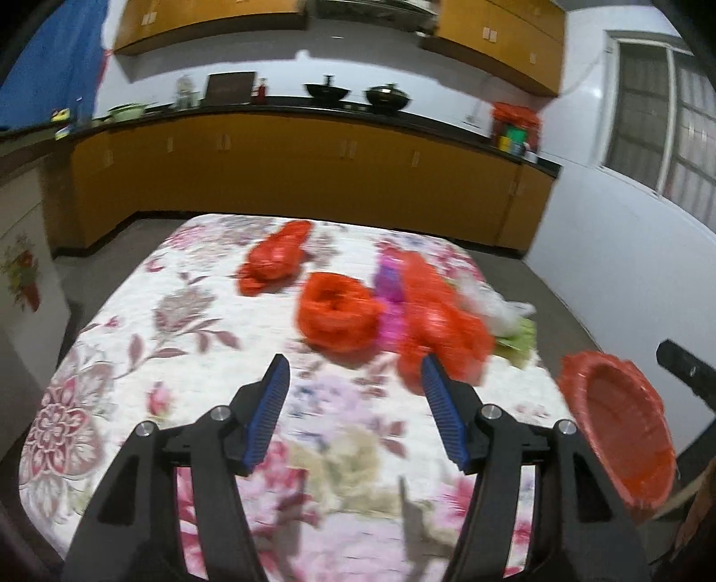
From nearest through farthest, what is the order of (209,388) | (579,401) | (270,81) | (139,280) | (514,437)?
(514,437) → (209,388) → (579,401) → (139,280) → (270,81)

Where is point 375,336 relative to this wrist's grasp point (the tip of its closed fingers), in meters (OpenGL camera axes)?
(0.018, -0.005, -0.115)

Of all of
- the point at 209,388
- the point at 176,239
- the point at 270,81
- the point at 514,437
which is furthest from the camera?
the point at 270,81

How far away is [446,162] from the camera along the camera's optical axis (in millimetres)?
1516

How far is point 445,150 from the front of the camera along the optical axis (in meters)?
1.471

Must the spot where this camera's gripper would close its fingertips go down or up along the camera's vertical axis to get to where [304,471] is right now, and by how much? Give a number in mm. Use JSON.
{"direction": "down", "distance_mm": 87}

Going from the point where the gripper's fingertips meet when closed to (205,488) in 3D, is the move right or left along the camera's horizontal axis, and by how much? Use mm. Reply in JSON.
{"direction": "left", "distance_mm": 34}

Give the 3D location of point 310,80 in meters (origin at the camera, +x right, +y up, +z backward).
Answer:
(-0.337, 1.577, -1.581)

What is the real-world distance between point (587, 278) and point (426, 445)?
5.993 feet

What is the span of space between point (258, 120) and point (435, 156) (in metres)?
1.083

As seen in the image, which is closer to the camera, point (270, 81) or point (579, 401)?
point (579, 401)

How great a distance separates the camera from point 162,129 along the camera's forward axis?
1.201m

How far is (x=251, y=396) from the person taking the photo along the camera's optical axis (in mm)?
83

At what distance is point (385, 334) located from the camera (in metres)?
0.264

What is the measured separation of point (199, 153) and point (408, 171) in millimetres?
1316

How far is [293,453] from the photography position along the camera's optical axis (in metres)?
0.167

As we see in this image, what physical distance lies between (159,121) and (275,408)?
6.540 feet

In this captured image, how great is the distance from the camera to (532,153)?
1.637 m

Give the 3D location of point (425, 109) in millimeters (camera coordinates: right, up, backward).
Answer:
(543, 1429, -1764)

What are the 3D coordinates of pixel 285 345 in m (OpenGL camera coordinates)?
(-0.067, -0.051, -0.253)

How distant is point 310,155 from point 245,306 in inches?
56.37

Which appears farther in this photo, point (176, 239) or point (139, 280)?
point (176, 239)

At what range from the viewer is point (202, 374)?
20.3 cm

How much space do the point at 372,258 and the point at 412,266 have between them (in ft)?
0.448

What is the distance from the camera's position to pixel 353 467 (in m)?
0.165

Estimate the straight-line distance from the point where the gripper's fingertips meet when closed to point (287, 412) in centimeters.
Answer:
10.2

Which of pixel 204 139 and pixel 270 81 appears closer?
pixel 204 139
